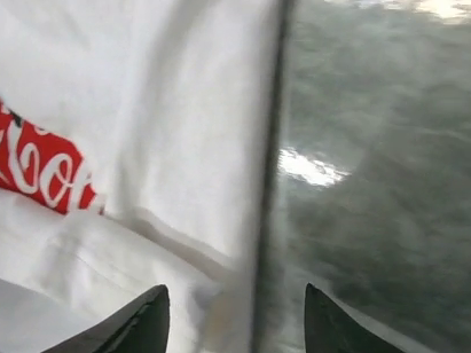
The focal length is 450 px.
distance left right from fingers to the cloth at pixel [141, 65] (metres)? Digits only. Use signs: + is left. +0.033
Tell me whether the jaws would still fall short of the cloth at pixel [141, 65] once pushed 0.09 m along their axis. No.
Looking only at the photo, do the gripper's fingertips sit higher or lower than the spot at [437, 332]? Higher.
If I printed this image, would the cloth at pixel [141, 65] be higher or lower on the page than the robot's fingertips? Higher.
